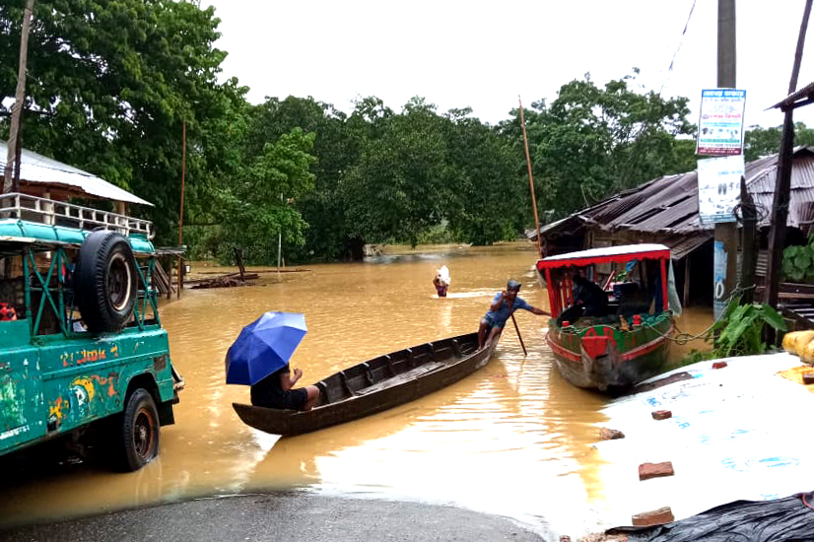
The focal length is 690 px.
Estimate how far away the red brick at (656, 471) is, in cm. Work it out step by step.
Edges: (638, 472), (673, 466)
Physical size ≈ 30.4 cm
Size in the image = sqrt((673 - 638)^2 + (472 - 466)^2) = 36 px
Distance from the camera = focal length * physical size / size in the image = 690 * 30.4 / 36 = 582.7 cm
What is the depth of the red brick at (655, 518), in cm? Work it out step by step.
Edges: (631, 523), (673, 513)
Physical size ≈ 29.8 cm
Size in the image = sqrt((673 - 631)^2 + (523 - 513)^2) = 43 px
Distance from the camera = focal length * physical size / size in the image = 690 * 29.8 / 43 = 478.2 cm
